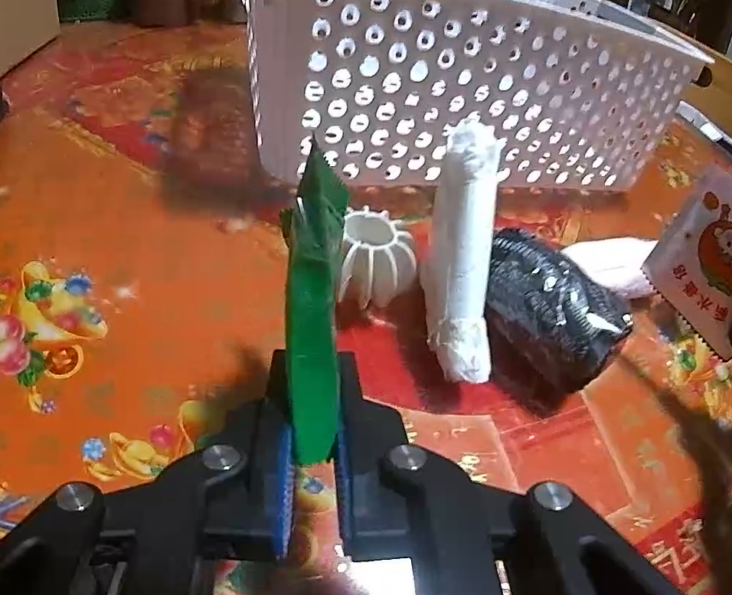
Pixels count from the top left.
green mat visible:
no
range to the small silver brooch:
not in this picture
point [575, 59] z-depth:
20.1 centimetres
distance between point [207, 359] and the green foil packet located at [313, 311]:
9.7 centimetres
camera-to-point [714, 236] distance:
16.1 centimetres
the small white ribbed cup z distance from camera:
18.0 centimetres
